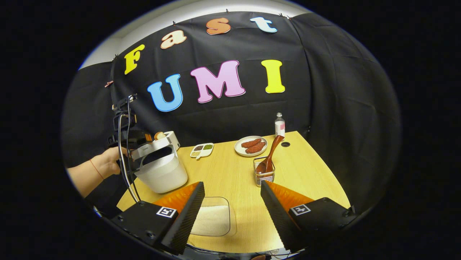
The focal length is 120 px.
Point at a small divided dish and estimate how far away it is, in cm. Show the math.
Position in the image: (201, 150)
Endpoints: (189, 154), (213, 147)
Size in the image = √((213 - 189)² + (154 - 147)²) = 25 px
Physical size ≈ 17.5 cm
Depth = focal length × physical size / size in the image = 120 × 17.5 / 25 = 84.0 cm
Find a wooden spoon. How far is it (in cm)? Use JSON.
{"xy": [271, 151], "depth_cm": 43.3}
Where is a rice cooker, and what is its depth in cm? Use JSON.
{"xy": [162, 175], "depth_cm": 40.1}
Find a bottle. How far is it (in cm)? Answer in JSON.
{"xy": [280, 128], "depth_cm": 65.4}
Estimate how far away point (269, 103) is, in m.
0.84
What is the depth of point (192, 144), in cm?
97.9
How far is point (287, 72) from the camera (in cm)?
72.0
